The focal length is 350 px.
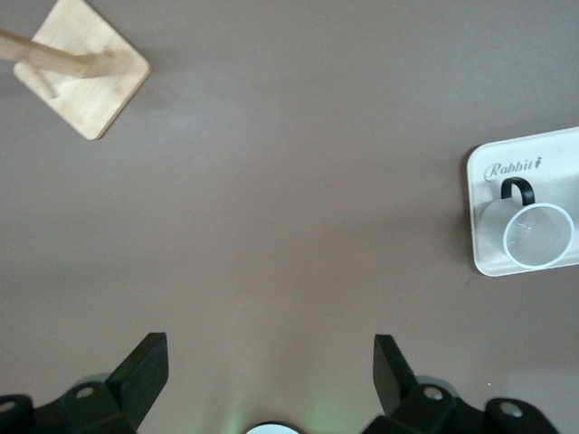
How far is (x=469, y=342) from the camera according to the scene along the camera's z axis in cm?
62.1

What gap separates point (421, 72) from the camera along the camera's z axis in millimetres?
524

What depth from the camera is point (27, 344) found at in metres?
0.67

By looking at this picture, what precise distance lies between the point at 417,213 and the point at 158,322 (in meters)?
0.50

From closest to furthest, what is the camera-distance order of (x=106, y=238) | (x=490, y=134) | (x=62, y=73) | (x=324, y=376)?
(x=62, y=73) → (x=490, y=134) → (x=106, y=238) → (x=324, y=376)

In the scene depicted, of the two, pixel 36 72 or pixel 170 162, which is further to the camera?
pixel 170 162

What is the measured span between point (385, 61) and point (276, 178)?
0.799 ft

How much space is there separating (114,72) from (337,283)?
0.49 m

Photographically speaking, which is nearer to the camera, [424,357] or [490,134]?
[490,134]

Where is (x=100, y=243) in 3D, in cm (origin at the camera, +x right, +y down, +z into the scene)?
(-33.8, 4.0, 61.4)

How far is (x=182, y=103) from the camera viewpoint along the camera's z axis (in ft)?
1.81

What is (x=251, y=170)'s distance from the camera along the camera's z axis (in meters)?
0.57

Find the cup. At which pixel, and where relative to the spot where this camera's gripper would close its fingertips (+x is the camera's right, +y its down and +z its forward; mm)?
[537, 237], offset (392, -36, 376)

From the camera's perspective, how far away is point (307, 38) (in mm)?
522

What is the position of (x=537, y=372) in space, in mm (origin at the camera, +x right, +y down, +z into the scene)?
(443, 275, 628)

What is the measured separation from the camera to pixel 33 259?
0.63 m

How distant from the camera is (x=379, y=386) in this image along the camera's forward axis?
0.14 metres

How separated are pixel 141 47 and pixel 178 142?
0.15 metres
